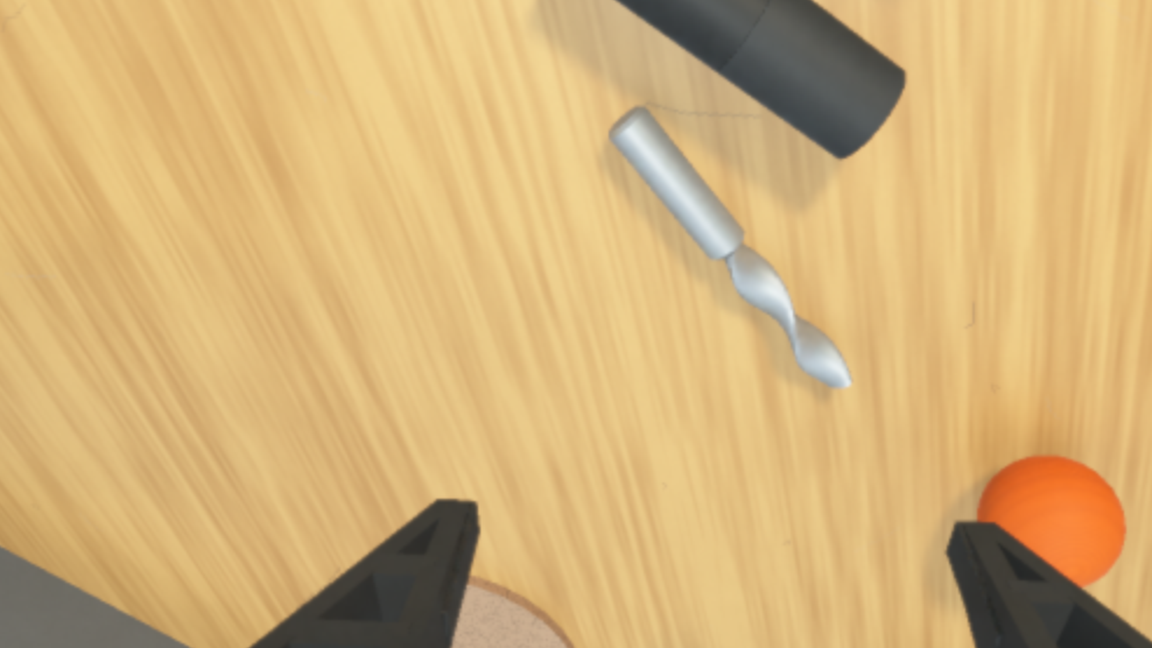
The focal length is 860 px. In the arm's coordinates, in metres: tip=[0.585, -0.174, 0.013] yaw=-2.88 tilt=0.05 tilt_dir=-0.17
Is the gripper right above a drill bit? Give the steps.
Drill bit: at (721, 238)
Spot straight below the gripper: (714, 248)
Error right in the picture ≈ 0.001 m
Error up in the picture ≈ 0.002 m
Picture right, in the arm's axes = (cos(yaw), sin(yaw)) = (cos(-2.88), sin(-2.88)) = (-0.966, -0.259)
Picture up, in the arm's axes = (-sin(yaw), cos(yaw)) = (0.259, -0.966)
Move = error right × picture right + error up × picture up = 0.001 × (-0.966, -0.259) + 0.002 × (0.259, -0.966) = (0.000, -0.002) m
Goal = tip + move = (0.585, -0.174) + (0.000, -0.002) = (0.585, -0.176) m
Length of the move = √(0.000² + (-0.002)²) = 0.002 m
Lined up (within 0.02 m)? 0.002 < 0.02, so yes
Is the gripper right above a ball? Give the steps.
Ball: at (1057, 513)
Spot straight below the gripper: (714, 248)
Error right in the picture ≈ 0.085 m
Error up in the picture ≈ -0.057 m
Picture right, in the arm's axes = (cos(yaw), sin(yaw)) = (cos(-2.88), sin(-2.88)) = (-0.966, -0.259)
Picture up, in the arm's axes = (-sin(yaw), cos(yaw)) = (0.259, -0.966)
Move = error right × picture right + error up × picture up = 0.085 × (-0.966, -0.259) + (-0.057) × (0.259, -0.966) = (-0.097, 0.033) m
Goal = tip + move = (0.585, -0.174) + (-0.097, 0.033) = (0.488, -0.141) m
Length of the move = √((-0.097)² + 0.033²) = 0.102 m
Lined up (within 0.02 m)? 0.102 ≥ 0.02, so no
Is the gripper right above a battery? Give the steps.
Battery: at (724, 5)
Spot straight below the gripper: (714, 248)
Error right in the picture ≈ -0.003 m
Error up in the picture ≈ 0.052 m
Picture right, in the arm's axes = (cos(yaw), sin(yaw)) = (cos(-2.88), sin(-2.88)) = (-0.966, -0.259)
Picture up, in the arm's axes = (-sin(yaw), cos(yaw)) = (0.259, -0.966)
Move = error right × picture right + error up × picture up = -0.003 × (-0.966, -0.259) + 0.052 × (0.259, -0.966) = (0.016, -0.049) m
Goal = tip + move = (0.585, -0.174) + (0.016, -0.049) = (0.601, -0.223) m
Length of the move = √(0.016² + (-0.049)²) = 0.052 m
Lined up (within 0.02 m)? 0.052 ≥ 0.02, so no
